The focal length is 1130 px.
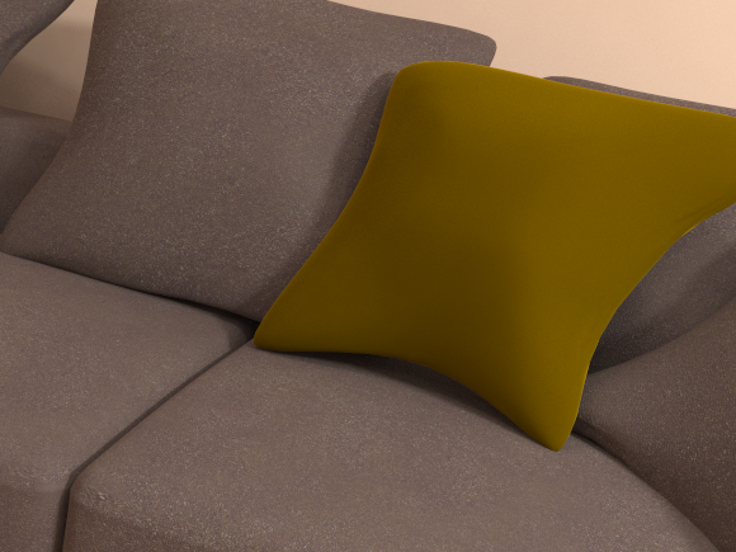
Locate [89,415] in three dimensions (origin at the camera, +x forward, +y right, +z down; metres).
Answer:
(1.36, -0.34, 0.17)

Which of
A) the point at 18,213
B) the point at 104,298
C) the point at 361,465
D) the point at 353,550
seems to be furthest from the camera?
the point at 18,213

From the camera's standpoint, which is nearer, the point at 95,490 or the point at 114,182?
the point at 95,490

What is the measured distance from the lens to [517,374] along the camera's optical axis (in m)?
1.52

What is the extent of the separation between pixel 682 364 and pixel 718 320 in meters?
0.10

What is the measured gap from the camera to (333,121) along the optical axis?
1898 mm

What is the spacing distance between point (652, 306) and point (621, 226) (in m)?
0.21

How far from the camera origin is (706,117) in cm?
162

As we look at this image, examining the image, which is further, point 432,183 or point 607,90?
point 607,90

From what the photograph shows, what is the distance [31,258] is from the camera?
6.55ft

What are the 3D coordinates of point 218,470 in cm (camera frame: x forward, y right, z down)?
(128, -17, 22)

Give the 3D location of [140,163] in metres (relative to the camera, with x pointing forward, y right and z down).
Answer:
(1.91, -0.39, -0.19)

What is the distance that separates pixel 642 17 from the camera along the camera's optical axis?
2401 millimetres

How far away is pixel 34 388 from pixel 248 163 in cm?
62

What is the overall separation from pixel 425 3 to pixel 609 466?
1.32 meters

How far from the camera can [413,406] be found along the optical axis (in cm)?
158

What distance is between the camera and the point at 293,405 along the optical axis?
151cm

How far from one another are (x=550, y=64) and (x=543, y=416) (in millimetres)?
1161

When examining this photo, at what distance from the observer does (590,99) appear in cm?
173

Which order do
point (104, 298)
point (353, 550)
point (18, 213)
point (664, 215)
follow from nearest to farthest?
point (353, 550) < point (664, 215) < point (104, 298) < point (18, 213)

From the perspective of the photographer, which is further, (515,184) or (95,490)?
(515,184)

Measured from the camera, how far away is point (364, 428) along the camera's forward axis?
1464mm

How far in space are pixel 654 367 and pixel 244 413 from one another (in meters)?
0.55
